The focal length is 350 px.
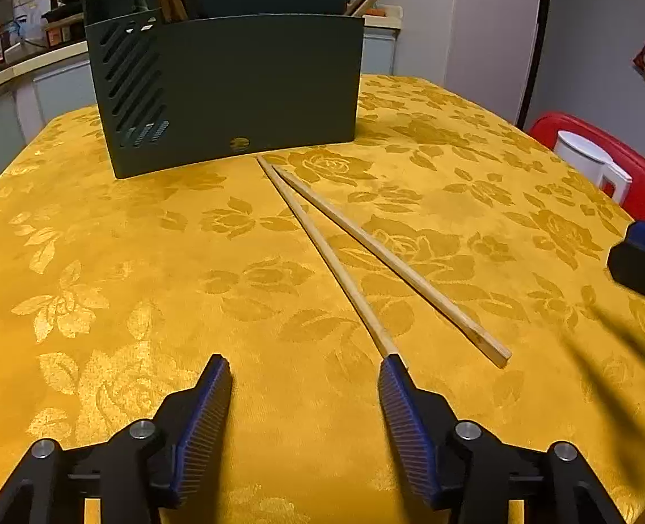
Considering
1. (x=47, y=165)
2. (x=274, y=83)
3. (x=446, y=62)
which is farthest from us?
(x=446, y=62)

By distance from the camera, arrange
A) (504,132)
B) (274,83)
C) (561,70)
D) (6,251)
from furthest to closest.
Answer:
(561,70) → (504,132) → (274,83) → (6,251)

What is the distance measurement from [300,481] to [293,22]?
0.269 m

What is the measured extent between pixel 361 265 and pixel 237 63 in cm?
17.0

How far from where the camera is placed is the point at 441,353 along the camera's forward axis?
0.459 feet

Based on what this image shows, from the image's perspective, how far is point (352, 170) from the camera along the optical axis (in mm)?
258

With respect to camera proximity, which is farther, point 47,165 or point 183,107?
point 47,165

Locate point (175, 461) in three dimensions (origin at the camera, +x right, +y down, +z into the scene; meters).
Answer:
(-0.032, 0.044, 0.064)

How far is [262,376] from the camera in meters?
0.126

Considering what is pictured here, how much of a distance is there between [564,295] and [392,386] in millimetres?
141

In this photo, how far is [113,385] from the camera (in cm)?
11.5

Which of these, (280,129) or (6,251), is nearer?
(6,251)

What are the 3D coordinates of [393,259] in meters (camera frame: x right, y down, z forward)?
(0.036, -0.001, 0.175)

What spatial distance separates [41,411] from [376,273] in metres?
0.169

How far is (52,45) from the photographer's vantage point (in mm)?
880

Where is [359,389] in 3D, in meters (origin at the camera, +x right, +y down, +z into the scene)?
(0.014, 0.048, 0.125)

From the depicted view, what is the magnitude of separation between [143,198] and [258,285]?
0.122 m

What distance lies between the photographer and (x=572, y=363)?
13.6 centimetres

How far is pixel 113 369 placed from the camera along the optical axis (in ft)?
0.396

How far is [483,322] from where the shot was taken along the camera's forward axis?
0.153 metres

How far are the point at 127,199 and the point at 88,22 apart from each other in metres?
0.138

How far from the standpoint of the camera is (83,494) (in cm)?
5.5

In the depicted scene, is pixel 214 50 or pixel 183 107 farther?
pixel 183 107
